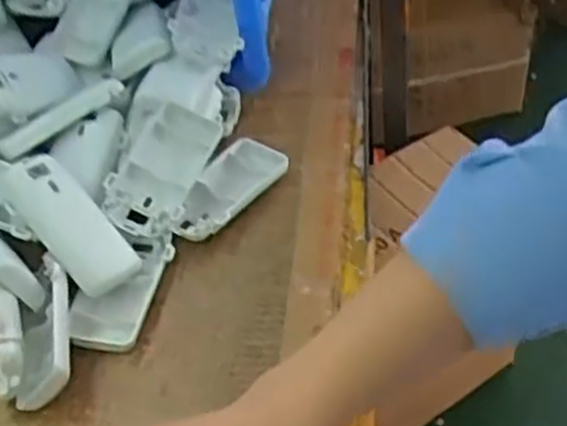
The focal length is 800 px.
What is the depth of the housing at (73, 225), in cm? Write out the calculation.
Opposite edges: (17, 162), (118, 285)
Physical size ≈ 9.9 cm
Apparent size = √((118 − 17)² + (285 − 162)²) = 159 px
Distance = focal length × physical size ÷ apparent size = 800 × 9.9 ÷ 159 = 49.8 cm
